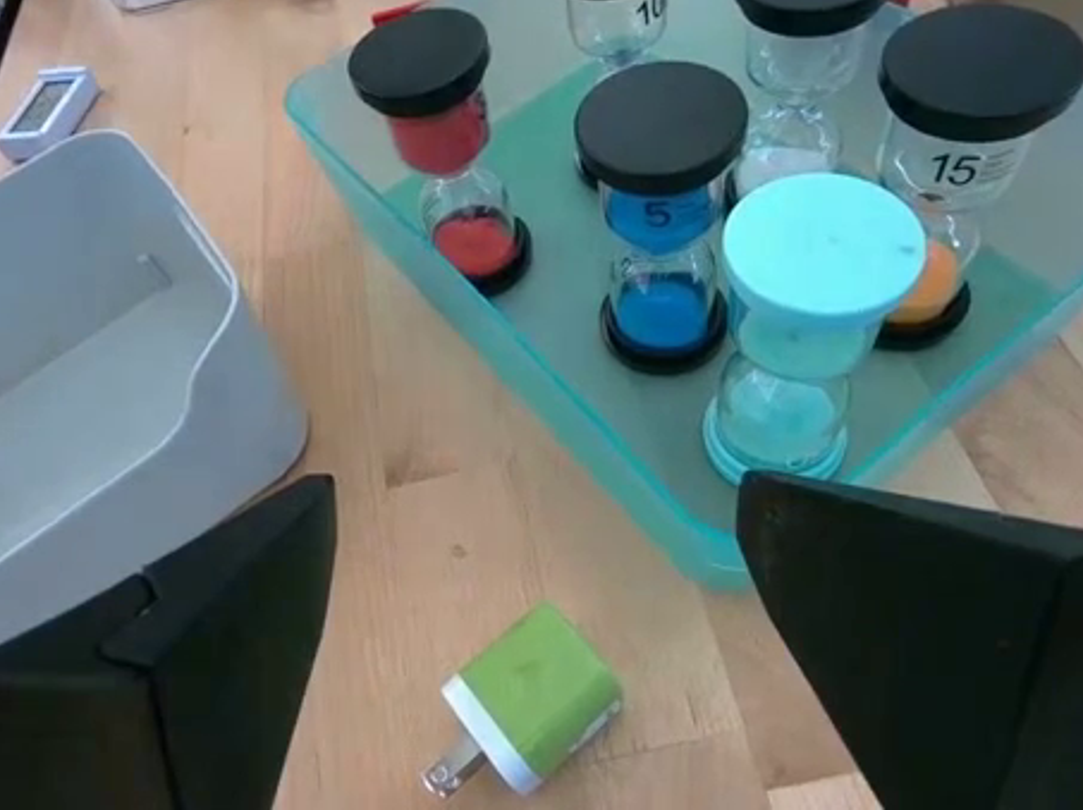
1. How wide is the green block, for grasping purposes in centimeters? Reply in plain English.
I'd say 4.0 centimeters.
